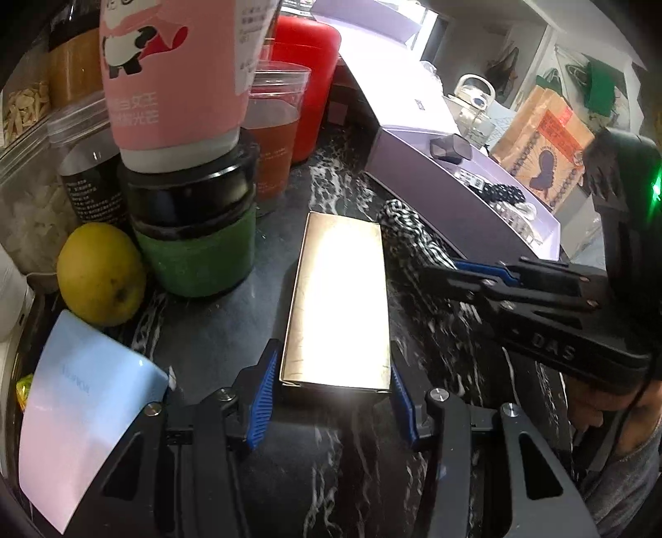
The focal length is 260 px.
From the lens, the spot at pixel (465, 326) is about 17.2cm away.
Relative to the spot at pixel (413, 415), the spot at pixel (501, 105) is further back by 55.2cm.
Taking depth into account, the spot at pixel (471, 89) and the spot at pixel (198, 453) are 70.1cm apart.
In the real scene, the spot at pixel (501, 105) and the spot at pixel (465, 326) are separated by 99.2cm, point to point.
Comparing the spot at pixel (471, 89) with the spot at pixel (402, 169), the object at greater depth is the spot at pixel (471, 89).
